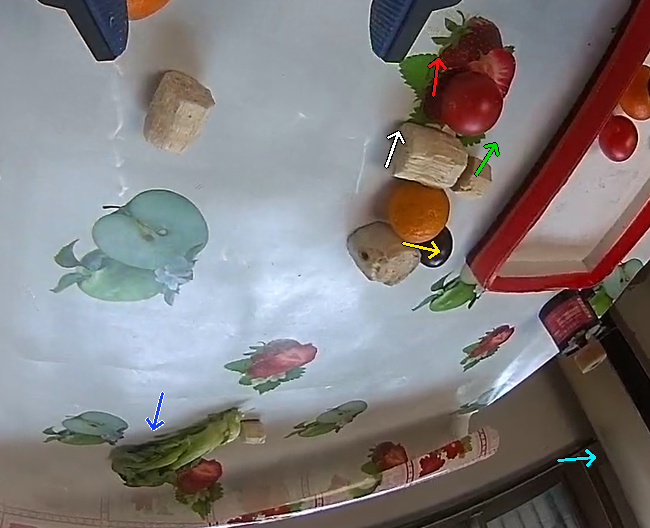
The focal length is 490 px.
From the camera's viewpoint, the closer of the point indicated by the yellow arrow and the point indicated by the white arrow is the point indicated by the white arrow.
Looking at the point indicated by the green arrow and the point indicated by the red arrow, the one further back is the point indicated by the green arrow.
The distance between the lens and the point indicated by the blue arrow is 436 millimetres.
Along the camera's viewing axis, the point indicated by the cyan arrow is 1896 millimetres out.
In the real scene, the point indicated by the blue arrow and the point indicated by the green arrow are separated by 385 millimetres, point to point.
